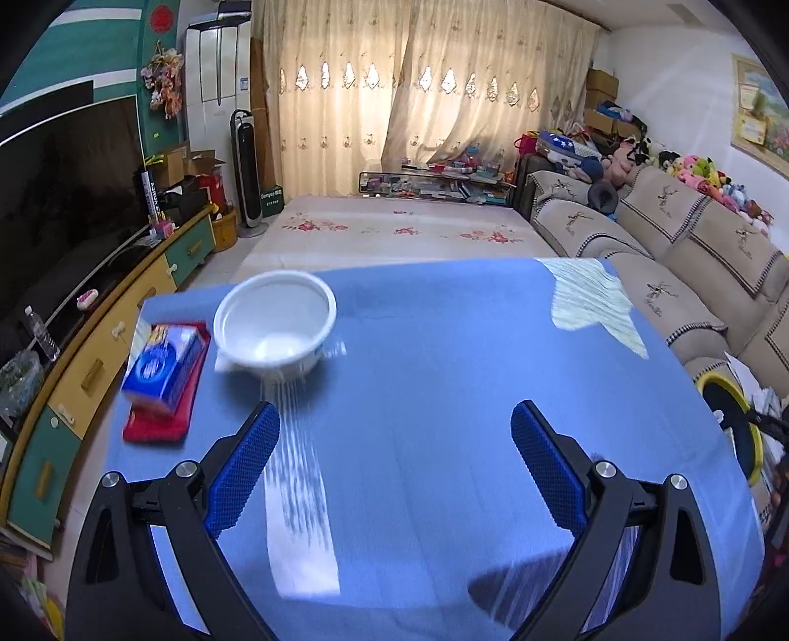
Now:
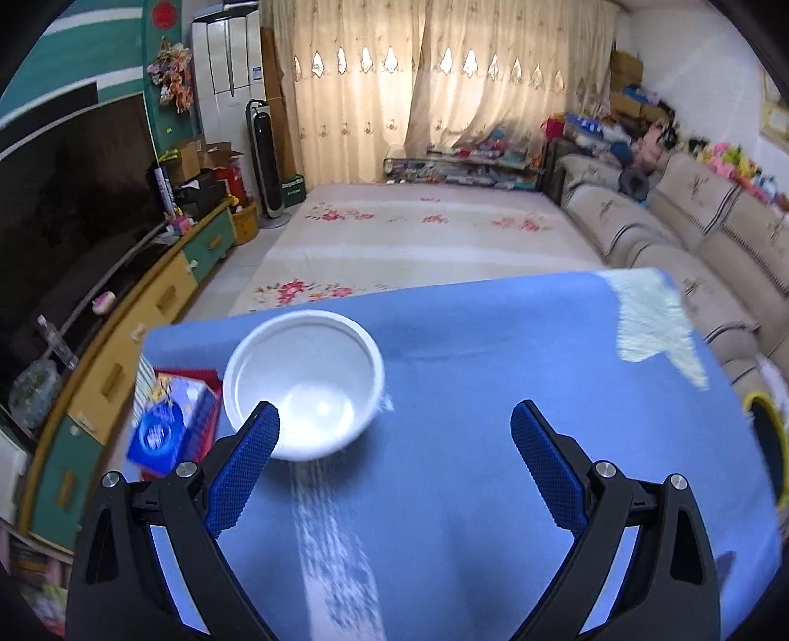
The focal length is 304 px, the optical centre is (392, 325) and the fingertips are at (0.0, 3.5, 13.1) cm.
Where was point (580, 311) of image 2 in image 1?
[517, 287]
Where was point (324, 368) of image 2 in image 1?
[291, 318]
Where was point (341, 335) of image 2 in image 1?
[306, 287]
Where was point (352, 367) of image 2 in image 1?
[313, 315]
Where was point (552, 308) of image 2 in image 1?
[492, 283]
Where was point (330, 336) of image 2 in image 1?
[299, 291]
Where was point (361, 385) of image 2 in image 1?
[319, 324]
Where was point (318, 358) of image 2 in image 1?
[288, 307]
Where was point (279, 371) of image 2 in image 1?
[257, 321]
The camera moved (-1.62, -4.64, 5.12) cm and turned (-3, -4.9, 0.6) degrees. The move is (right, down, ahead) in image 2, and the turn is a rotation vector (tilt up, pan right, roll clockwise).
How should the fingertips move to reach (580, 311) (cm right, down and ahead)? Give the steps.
Same point in image 1: (517, 287)
Lens distortion: noticeable, but triangulation still works here
With the camera's turn undone = (517, 287) rotated by (3, 4.9, -0.6) degrees = (549, 267)
Shift in y = 267 - 311 = -44 px
Pixels from centre = 267 - 325 = -58 px
Depth = (focal length * move down - pixels from centre * move ahead) / shift = (304 * (-4.64) - (-58) * 5.12) / (-44) = (-1410.56 - (-296.96)) / (-44) = -1113.6 / (-44) = 25.3 cm
Right of the camera: about 18.2 cm
Down from the camera: about -1.3 cm
From the fingertips = (right, down, depth) - fingertips = (18.2, -1.3, 25.3) - (0.0, 3.5, 13.1) = (18.2, -4.8, 12.2) cm
Would the fingertips close on that exact spot? no
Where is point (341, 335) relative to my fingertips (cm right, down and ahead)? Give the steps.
Same point in image 1: (306, 287)
Lens distortion: small
With the camera's turn undone = (306, 287) rotated by (3, 4.9, -0.6) degrees = (332, 272)
Shift in y = 272 - 335 = -63 px
Pixels from centre = 272 - 325 = -53 px
Depth = (focal length * move down - pixels from centre * move ahead) / shift = (304 * (-4.64) - (-53) * 5.12) / (-63) = (-1410.56 - (-271.36)) / (-63) = -1139.2 / (-63) = 18.1 cm
Right of the camera = (x - centre x) * depth / focal length = (341 - 392) * 18.1 / 304 = -3.0 cm
Down from the camera = (y - centre y) * depth / focal length = (335 - 325) * 18.1 / 304 = 0.6 cm
From the fingertips = (right, down, depth) - fingertips = (-3.0, 0.6, 18.1) - (0.0, 3.5, 13.1) = (-3.0, -2.9, 5.0) cm
Would the fingertips close on that exact spot? no
